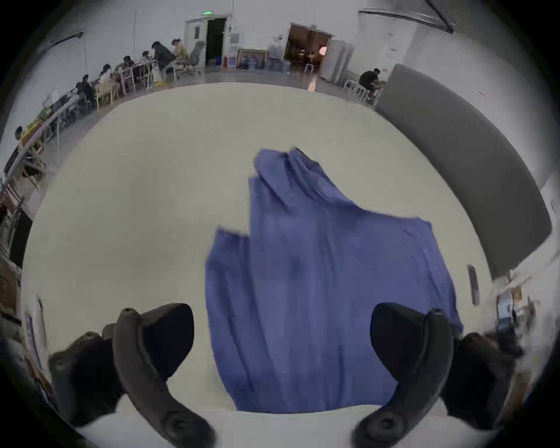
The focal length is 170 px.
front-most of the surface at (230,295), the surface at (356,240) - the surface at (230,295)
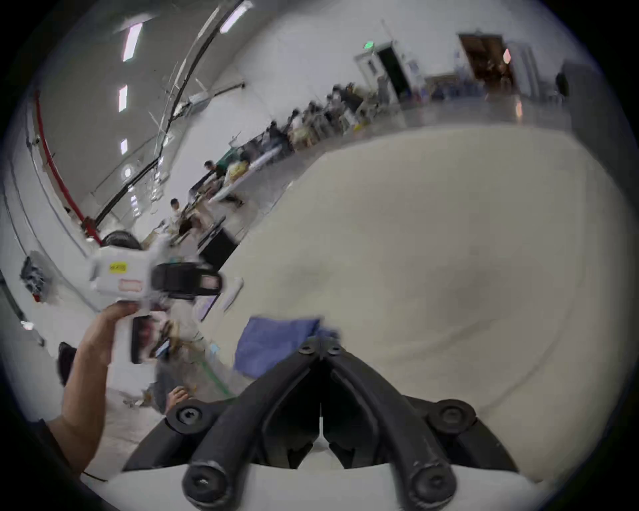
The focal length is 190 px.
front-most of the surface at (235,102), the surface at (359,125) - the surface at (359,125)
